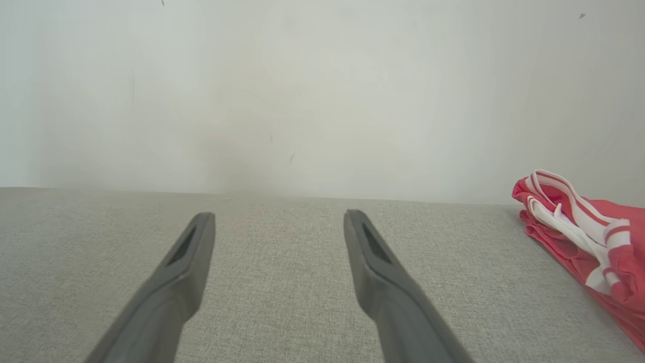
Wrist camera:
What's the distance from my viewpoint to the surface at <548, 51>? Use cm.
46.2

Estimate, in the real 3D scene, the distance from the surface at <71, 178> to the surface at <494, 137>. Use cm.
76.9

Straight-line distance, the surface at <493, 87> to the surface at <548, 51>? Use cm.
7.6

